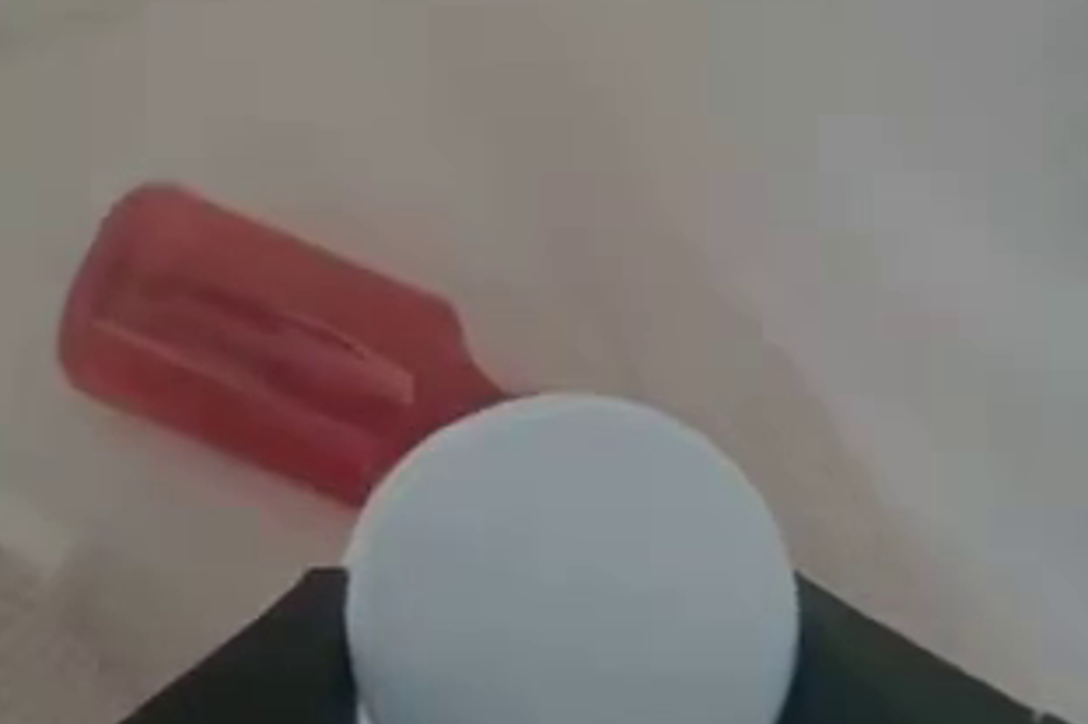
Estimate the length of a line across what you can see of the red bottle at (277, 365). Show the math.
Actual size ≈ 4.2 cm
Endpoints: (240, 455), (326, 252)
Apparent size = √((326 - 240)² + (455 - 252)²) = 220 px
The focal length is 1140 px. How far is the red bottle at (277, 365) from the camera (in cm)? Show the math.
Depth = focal length × actual size / apparent size = 1140 × 4.2 / 220 = 21.8 cm
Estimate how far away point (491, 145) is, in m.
0.231
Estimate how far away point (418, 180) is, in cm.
23.0
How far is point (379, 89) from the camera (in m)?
0.232
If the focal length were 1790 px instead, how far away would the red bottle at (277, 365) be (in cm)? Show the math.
Depth = focal length × actual size / apparent size = 1790 × 4.2 / 220 = 34.2 cm
